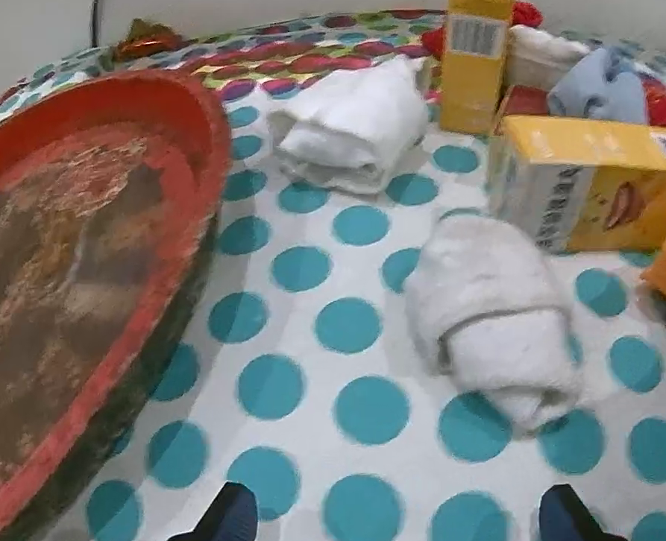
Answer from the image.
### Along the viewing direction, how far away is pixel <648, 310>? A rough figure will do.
155 mm

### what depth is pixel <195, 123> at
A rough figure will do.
234 mm

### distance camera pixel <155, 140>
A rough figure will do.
270 mm

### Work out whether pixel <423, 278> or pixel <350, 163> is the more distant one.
pixel <350, 163>

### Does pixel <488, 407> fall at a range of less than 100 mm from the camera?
no

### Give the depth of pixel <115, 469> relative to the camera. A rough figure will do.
140 mm

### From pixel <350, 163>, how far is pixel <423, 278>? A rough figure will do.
73 mm

